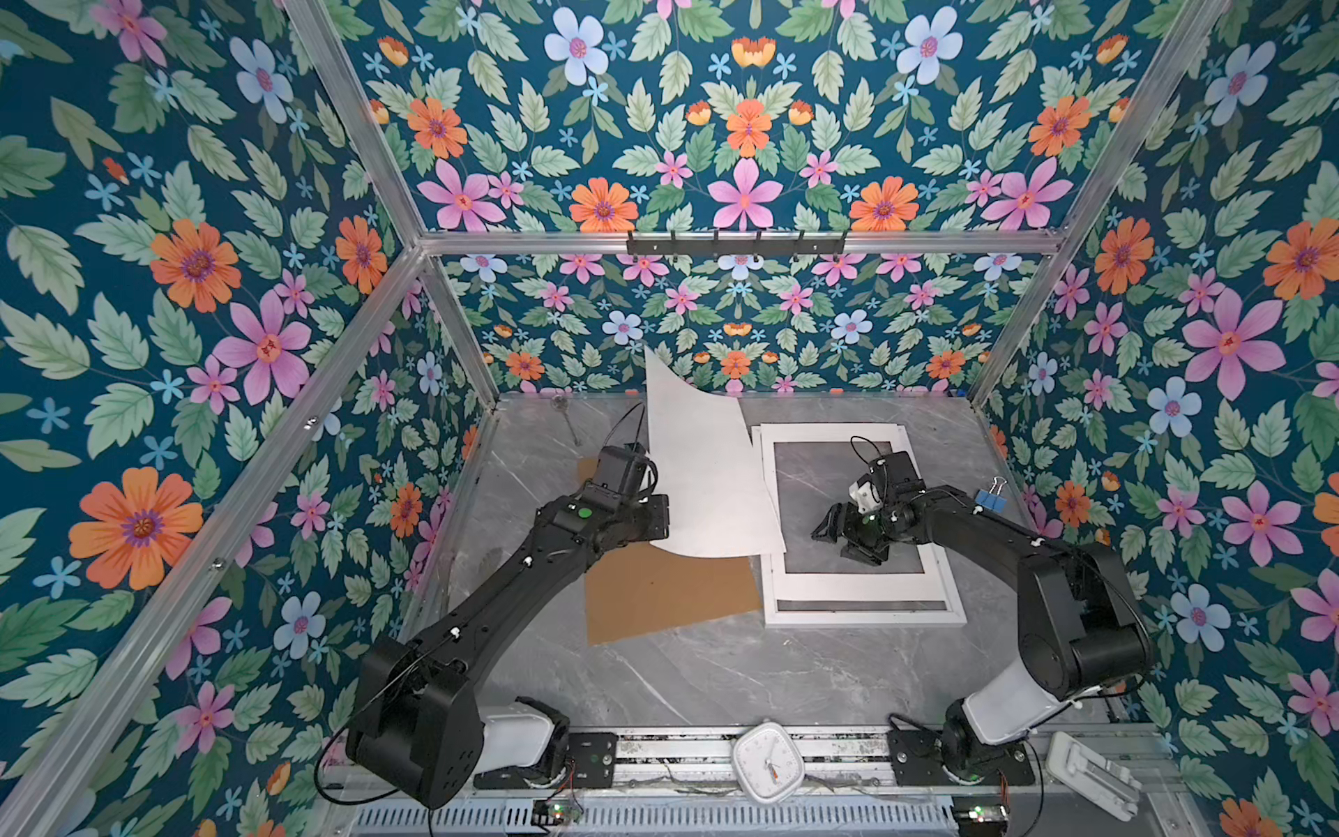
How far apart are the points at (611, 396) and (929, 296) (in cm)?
75.2
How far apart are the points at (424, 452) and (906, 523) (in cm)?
89.3
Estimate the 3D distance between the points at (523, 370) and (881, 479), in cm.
85.2
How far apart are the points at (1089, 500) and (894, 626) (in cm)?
42.4
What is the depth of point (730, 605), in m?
0.898
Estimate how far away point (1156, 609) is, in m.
0.786
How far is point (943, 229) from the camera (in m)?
0.949
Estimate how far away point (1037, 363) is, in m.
1.058
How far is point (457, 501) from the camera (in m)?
1.089
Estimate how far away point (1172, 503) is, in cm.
75.9
